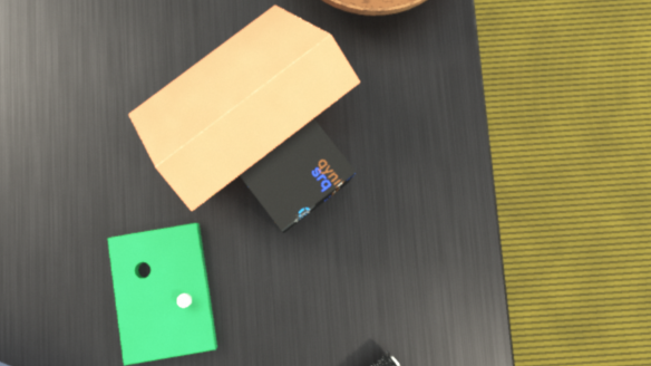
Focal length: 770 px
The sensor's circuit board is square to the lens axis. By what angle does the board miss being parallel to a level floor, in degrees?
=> 5°.
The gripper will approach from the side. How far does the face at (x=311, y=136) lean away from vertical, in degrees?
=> 90°.
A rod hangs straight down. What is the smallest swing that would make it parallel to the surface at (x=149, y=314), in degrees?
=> 90°.
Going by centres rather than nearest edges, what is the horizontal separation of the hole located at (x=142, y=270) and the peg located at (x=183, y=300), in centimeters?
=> 3cm.
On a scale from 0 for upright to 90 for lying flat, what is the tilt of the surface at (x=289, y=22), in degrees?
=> 35°.
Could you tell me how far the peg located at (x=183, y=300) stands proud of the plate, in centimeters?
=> 1cm.
